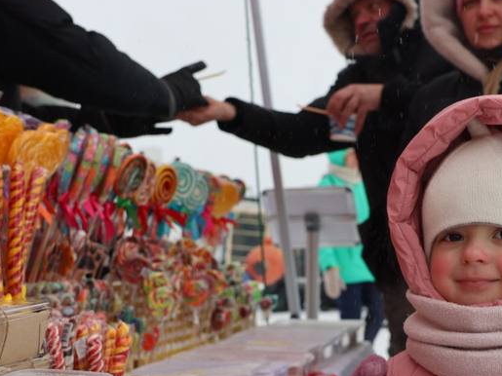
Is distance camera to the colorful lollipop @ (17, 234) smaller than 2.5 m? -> Yes
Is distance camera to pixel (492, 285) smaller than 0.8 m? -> No
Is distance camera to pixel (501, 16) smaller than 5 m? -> Yes
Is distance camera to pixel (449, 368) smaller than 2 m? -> Yes
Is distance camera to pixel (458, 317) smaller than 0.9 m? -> No
